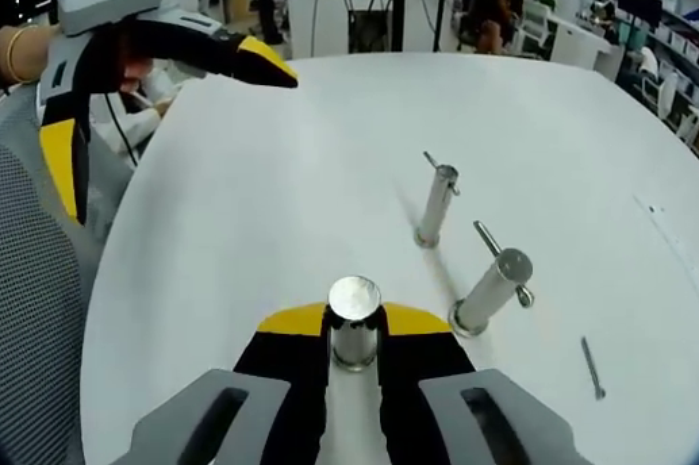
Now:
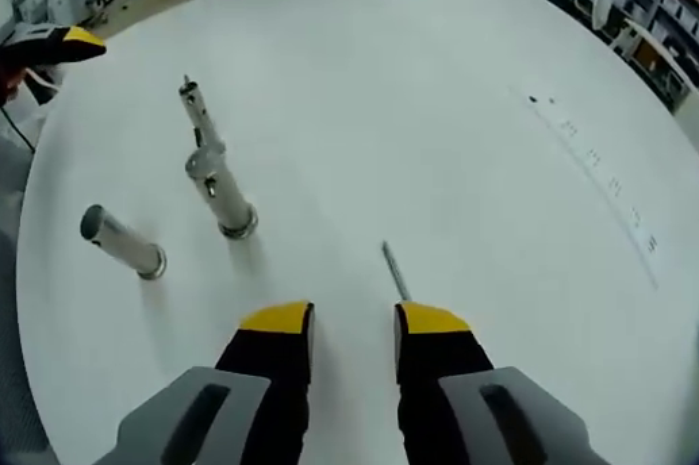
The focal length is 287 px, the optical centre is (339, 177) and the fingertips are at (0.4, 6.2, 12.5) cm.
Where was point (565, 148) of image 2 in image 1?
[676, 256]
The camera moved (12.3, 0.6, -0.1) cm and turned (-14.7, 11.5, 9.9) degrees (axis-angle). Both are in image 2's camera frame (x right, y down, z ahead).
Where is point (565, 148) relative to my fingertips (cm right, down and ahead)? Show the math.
In image 1: (676, 256)
Lens distortion: too large to triangulate
Depth by eye ≈ 22.2 cm
Right of the camera ≈ 22.9 cm
Down from the camera ≈ -3.0 cm
Offset = (right, down, depth) - fingertips = (22.9, -3.0, 22.2) - (0.4, 6.2, 12.5) = (22.5, -9.2, 9.7) cm
Between the fingers? no
